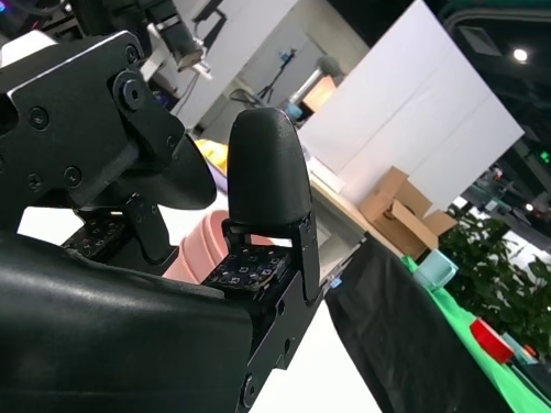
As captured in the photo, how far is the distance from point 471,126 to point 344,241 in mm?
861

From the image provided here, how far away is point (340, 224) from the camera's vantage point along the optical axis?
2025 mm

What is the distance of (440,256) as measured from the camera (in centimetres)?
108.4

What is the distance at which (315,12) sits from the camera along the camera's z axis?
159.23 inches

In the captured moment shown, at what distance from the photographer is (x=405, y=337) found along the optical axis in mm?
968

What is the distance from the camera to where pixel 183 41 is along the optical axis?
0.40m

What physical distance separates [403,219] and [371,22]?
9.720 feet

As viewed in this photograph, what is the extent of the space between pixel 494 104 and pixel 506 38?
1.95m

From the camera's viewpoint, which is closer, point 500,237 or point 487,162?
point 487,162

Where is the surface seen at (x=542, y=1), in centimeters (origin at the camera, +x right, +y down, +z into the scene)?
(175.2, -134.8, 289.3)

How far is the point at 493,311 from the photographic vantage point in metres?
3.39

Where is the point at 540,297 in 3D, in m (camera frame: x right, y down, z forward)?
(2.015, 0.691, 3.329)

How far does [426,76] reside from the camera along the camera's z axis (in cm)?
203.5

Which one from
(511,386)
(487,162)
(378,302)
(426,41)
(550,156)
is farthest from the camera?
(550,156)

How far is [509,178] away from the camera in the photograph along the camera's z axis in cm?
435.9

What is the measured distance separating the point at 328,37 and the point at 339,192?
248.8cm

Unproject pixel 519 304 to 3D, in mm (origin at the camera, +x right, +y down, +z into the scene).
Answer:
(1868, 755, 3347)

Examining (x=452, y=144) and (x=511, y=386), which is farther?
(x=452, y=144)

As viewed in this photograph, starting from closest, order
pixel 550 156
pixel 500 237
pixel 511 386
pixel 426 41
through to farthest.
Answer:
pixel 511 386 < pixel 426 41 < pixel 500 237 < pixel 550 156

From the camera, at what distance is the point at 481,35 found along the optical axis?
3.78m

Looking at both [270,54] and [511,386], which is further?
[270,54]

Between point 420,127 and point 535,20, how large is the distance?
1.59 m

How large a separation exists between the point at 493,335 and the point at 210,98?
2960 mm
